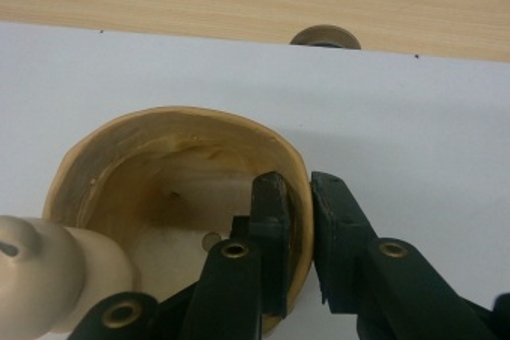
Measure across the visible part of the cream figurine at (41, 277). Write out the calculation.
Actual size ≈ 2.5 cm
Edge pixels: (41, 220), (41, 336)
Size in pixels = 336 - 220 = 116 px
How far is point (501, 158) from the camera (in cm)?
15.4
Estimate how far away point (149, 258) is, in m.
0.128
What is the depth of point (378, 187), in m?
0.157
